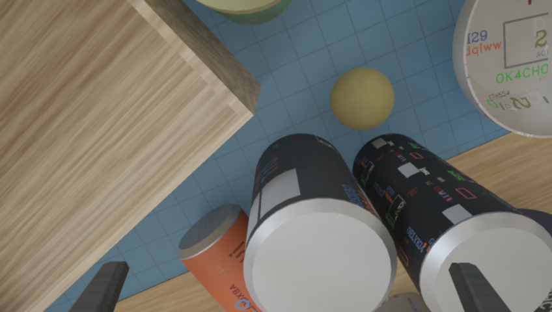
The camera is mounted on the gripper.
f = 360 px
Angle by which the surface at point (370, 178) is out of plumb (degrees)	0
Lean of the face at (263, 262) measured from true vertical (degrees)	90
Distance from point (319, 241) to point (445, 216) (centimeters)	5
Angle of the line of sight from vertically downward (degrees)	17
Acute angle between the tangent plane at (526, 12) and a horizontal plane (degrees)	0
